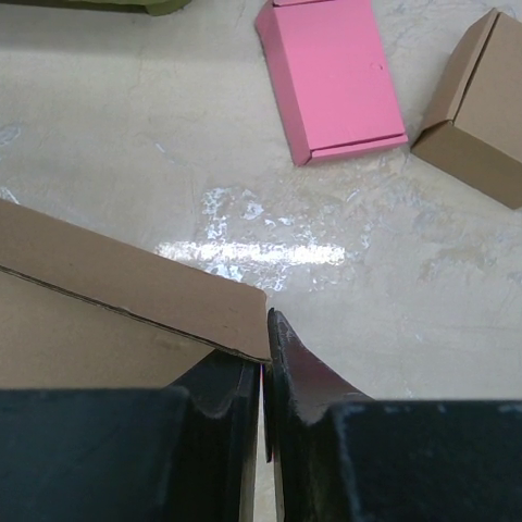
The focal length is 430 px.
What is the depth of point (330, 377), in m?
0.09
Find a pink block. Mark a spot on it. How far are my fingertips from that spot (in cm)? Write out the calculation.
Where the fingertips would meet: at (262, 319), depth ≈ 14.9 cm
Pink block: at (321, 44), depth ≈ 33.2 cm
Forward = object depth - fingertip depth = 33.2 - 14.9 = 18.3 cm
Right of the fingertips ≈ 4.4 cm
Down from the fingertips ≈ -19.3 cm
Distance = √(forward² + right² + down²) = √(18.3² + 4.4² + (-19.3)²) = 27.0 cm
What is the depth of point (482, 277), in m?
0.36
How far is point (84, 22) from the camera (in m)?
0.33
